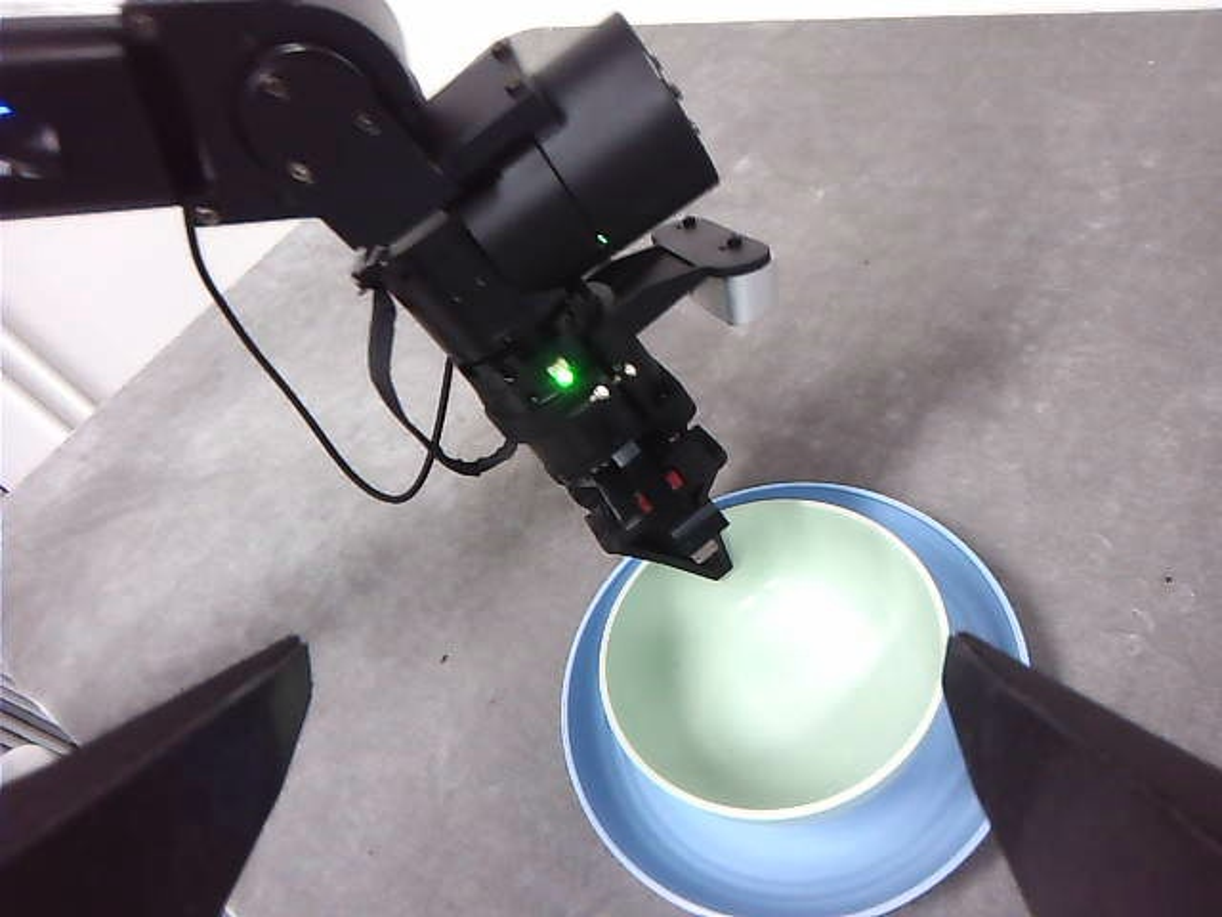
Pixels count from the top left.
**Question:** How wide must the gripper open to fit around the bowl at x=774, y=688?
**Answer:** Roughly 137 millimeters.

**Question:** Give the depth of the bowl at x=774, y=688 relative to the camera.
**Answer:** Roughly 374 millimeters.

